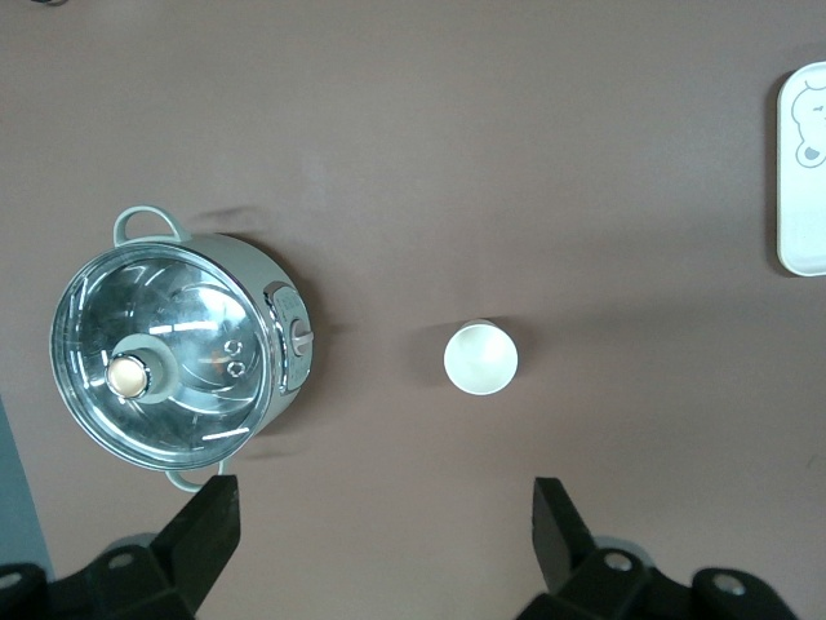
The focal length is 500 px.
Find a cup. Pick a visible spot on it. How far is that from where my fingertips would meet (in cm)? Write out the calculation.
Where the fingertips would meet: at (385, 504), depth ≈ 16.4 cm
Cup: at (480, 359), depth ≈ 53.3 cm
Forward = object depth − fingertip depth = 53.3 − 16.4 = 36.9 cm
Right of the fingertips ≈ 7.8 cm
Down from the fingertips ≈ -1.5 cm
Total distance = √(forward² + right² + down²) = √(36.9² + 7.8² + (-1.5)²) = 37.7 cm
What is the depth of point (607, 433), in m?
0.615
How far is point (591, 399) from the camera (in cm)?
61.0
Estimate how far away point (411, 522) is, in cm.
66.4
